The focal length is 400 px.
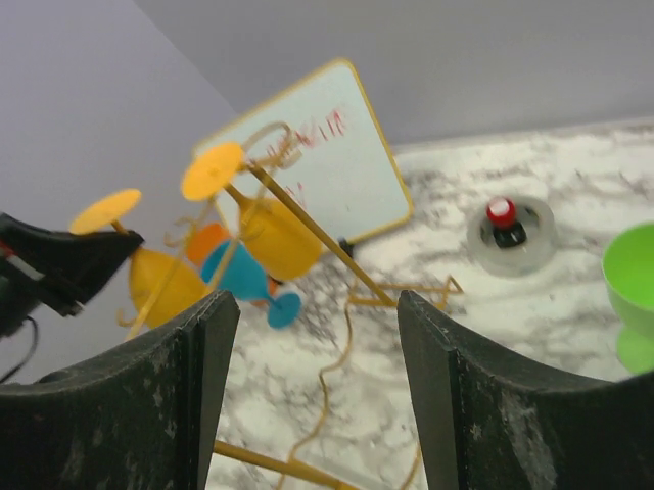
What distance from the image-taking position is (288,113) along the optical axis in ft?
2.21

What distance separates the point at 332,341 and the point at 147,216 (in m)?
0.46

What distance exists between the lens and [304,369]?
626mm

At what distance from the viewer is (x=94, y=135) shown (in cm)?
72.4

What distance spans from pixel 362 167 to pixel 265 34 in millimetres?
311

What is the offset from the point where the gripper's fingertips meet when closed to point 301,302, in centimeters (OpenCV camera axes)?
(-4.4, 7.8, 56.4)

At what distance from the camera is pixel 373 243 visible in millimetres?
703

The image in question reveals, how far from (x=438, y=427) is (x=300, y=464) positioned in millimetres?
482

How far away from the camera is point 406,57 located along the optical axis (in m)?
0.65

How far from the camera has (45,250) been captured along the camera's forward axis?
35.2 centimetres

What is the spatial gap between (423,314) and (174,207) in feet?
2.70

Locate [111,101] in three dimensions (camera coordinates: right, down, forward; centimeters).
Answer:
(-41.0, -27.5, 74.4)

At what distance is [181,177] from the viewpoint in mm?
854

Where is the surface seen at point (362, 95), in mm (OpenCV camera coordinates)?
(50, -239, 626)

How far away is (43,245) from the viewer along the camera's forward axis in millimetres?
350

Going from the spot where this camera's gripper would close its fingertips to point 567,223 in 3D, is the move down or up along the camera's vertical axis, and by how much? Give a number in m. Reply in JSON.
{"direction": "up", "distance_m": 0.053}

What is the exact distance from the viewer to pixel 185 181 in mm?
410

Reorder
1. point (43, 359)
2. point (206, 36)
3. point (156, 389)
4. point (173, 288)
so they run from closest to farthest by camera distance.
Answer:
point (156, 389), point (173, 288), point (43, 359), point (206, 36)

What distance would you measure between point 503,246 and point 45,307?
743 millimetres

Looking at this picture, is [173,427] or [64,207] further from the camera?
[64,207]

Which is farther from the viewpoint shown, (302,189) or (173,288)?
(302,189)

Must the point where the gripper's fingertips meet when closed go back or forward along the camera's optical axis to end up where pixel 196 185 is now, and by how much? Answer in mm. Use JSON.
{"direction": "forward", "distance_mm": 247}

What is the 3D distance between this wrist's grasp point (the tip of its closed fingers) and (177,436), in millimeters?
68

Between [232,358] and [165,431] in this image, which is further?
[232,358]

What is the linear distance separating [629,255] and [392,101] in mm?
509

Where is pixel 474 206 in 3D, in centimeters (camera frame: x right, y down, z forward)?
(22.8, -6.5, 63.2)

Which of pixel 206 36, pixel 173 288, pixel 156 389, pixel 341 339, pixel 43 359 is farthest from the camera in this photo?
pixel 206 36
